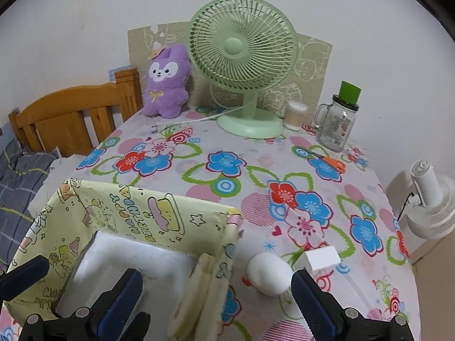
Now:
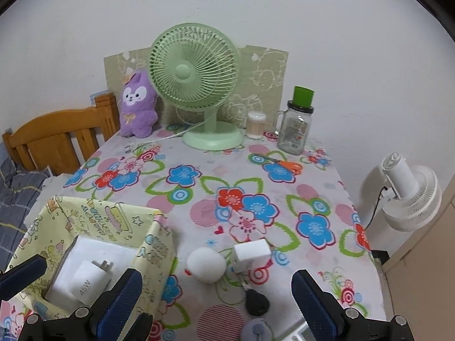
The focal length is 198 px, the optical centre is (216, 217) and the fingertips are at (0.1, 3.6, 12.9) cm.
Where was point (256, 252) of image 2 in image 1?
[328, 260]
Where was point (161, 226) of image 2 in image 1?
[238, 230]
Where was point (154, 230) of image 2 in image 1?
[233, 236]
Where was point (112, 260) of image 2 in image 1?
[147, 266]
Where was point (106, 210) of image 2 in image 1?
[150, 202]
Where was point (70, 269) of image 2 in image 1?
[88, 274]
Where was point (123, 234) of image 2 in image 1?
[169, 235]
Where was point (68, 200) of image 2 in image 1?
[89, 186]
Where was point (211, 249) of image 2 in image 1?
[274, 255]
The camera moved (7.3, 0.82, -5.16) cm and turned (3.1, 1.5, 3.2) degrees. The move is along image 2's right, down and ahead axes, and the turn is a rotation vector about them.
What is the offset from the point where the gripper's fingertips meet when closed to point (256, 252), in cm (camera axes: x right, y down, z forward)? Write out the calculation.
Match in image 1: (328, 260)
Lens distortion: too large to triangulate
Estimated depth: about 24.7 cm
Right of the camera: about 5.1 cm
Down from the camera: about 4.5 cm
From the fingertips = (right, down, depth) - fingertips = (5.1, 4.5, 24.7) - (0.1, 3.6, 12.9) = (5.0, 0.9, 11.8) cm
Would closing now pinch that exact spot? no
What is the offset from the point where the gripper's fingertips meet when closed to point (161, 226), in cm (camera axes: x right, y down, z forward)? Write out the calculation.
Match in image 1: (238, 230)
Lens distortion: small
Corrected for the turn = (238, 230) rotated by (-3.1, -1.5, -3.2) degrees = (234, 240)
Disparity in x = 234 - 161 = 73 px
Pixels from centre = 234 - 216 = 18 px
Depth = (focal length * move right - pixels from centre * move ahead) / disparity = (198 * 7.3 - 18 * (-5.16)) / 73 = (1445.4 - (-92.88)) / 73 = 1538.28 / 73 = 21.1 cm
Right of the camera = (x - centre x) * depth / focal length = (161 - 216) * 21.1 / 198 = -5.9 cm
Down from the camera = (y - centre y) * depth / focal length = (226 - 217) * 21.1 / 198 = 1.0 cm
From the fingertips = (right, down, depth) - fingertips = (-5.9, 1.0, 21.1) - (0.1, 3.6, 12.9) = (-6.0, -2.6, 8.2) cm
Would closing now pinch that exact spot? no
